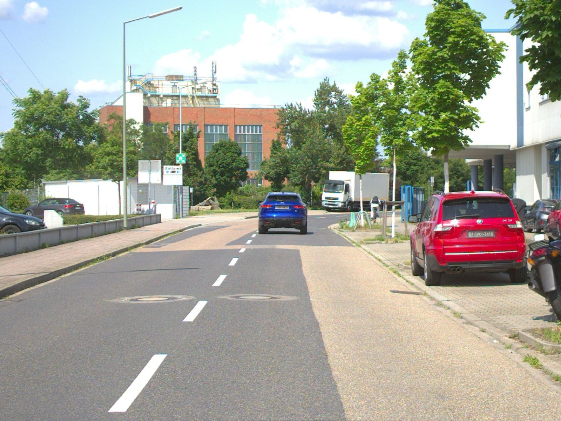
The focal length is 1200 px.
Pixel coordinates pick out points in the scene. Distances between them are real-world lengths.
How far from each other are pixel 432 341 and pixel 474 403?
433 cm

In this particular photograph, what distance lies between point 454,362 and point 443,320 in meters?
4.59

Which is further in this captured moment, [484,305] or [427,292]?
[427,292]

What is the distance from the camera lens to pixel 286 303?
58.5 feet

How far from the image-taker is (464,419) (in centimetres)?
853

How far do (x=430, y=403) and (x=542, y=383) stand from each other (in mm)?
1759

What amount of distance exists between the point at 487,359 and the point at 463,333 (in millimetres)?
2579

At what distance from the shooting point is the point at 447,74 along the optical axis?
84.2 ft

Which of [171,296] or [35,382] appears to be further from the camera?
[171,296]

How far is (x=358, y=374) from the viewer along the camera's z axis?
10.6m

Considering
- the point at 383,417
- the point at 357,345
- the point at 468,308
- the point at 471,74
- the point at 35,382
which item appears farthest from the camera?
the point at 471,74

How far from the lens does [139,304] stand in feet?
58.1

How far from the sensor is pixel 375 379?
10.3 metres

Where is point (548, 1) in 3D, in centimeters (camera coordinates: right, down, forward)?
(276, -214, 1231)

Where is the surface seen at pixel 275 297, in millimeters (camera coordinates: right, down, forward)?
(-81, 1345, 18704)

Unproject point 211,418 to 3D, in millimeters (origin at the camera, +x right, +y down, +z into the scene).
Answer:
(-482, 1436, 8381)

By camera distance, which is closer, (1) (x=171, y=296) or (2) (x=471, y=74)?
(1) (x=171, y=296)

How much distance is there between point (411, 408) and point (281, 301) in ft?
30.8

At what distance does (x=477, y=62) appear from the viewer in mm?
25761

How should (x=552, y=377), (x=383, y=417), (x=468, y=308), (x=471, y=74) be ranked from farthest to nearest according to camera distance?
(x=471, y=74) > (x=468, y=308) > (x=552, y=377) > (x=383, y=417)

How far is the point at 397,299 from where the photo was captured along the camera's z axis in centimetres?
1922

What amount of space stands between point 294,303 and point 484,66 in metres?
10.5

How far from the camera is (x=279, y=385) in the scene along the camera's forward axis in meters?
9.84
